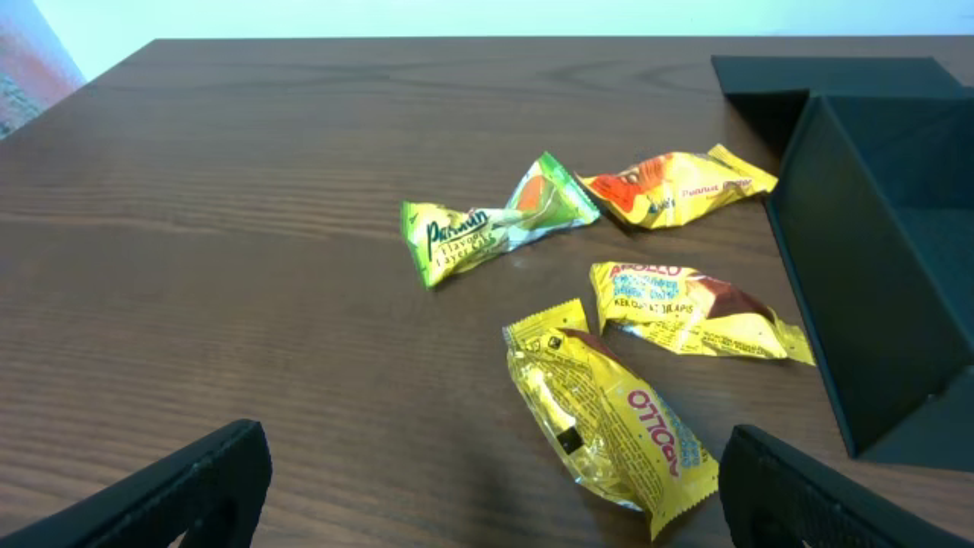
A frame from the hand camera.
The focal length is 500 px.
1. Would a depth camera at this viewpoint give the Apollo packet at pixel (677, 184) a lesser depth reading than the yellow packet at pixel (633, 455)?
no
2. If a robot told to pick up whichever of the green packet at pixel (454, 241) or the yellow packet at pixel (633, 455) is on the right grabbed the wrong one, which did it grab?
the green packet
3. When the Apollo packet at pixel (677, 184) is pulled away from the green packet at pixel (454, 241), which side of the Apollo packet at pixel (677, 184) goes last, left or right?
left
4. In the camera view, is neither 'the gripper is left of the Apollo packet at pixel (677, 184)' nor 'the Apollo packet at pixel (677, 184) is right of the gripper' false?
yes
